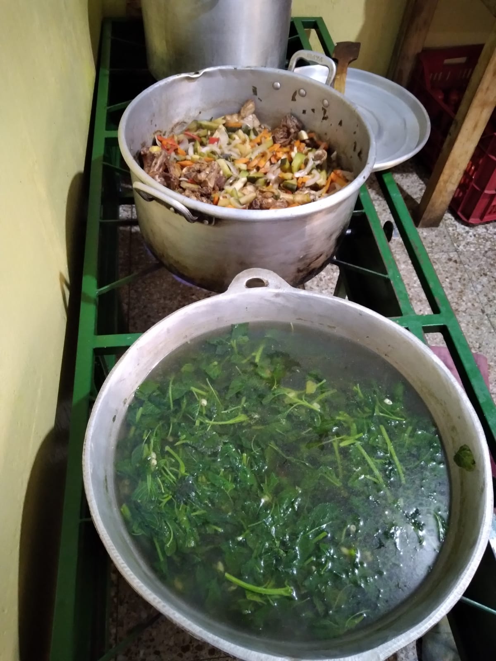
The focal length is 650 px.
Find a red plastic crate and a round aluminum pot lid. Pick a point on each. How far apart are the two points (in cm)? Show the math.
Red plastic crate: pixel (438, 83), depth ≈ 193.3 cm
Round aluminum pot lid: pixel (383, 113), depth ≈ 145.9 cm
Difference in the image plane ≈ 36.0 cm
Depth difference = 193.3 − 145.9 = 47.4 cm
Distance = √(difference in the image plane² + depth difference²) = √(36.0² + 47.4²) = 59.5 cm
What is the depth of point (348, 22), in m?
1.815
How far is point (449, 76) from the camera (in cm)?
192.7
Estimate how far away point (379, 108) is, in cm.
147.5
